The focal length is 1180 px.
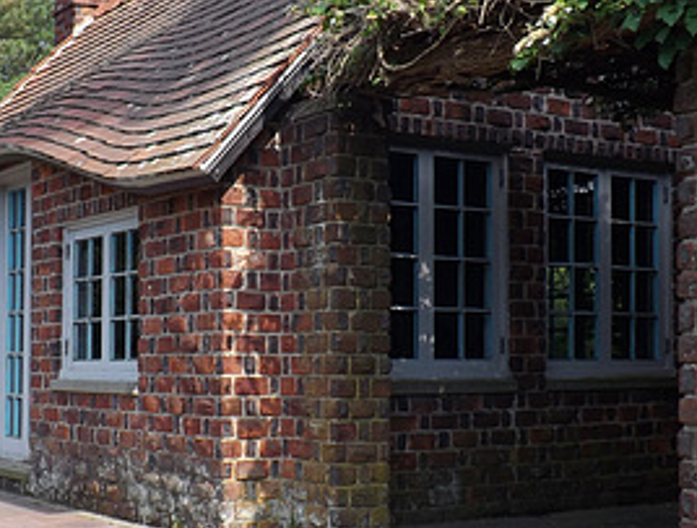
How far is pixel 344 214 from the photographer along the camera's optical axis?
6694 millimetres

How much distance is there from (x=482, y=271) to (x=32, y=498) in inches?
153

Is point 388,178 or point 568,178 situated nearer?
point 388,178

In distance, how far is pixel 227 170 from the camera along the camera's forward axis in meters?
6.82

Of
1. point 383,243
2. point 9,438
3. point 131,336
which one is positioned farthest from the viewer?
point 9,438

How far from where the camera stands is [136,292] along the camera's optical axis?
809 centimetres

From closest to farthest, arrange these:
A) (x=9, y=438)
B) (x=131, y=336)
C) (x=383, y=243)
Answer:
(x=383, y=243) → (x=131, y=336) → (x=9, y=438)

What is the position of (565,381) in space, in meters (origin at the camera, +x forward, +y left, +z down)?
(8.32, -1.49, 0.82)

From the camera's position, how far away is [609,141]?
8.82 m

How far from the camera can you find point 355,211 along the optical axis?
6.70 meters

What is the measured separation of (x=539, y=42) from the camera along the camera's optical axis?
4.86m

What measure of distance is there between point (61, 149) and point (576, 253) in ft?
12.2

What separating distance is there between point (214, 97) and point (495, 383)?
2.63m

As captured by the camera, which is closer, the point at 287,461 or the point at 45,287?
the point at 287,461

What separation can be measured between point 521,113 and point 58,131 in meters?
3.37

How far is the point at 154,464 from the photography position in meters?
7.42

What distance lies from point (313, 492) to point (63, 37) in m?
9.53

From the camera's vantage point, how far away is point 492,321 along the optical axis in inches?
319

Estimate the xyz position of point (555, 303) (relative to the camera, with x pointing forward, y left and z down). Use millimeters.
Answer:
(8542, -1448, 286)

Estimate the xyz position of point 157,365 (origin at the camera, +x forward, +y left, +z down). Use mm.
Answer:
(7445, 1224, 649)

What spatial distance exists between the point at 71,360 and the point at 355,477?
3045 millimetres

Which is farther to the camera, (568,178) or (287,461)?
(568,178)

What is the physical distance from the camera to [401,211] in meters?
7.83
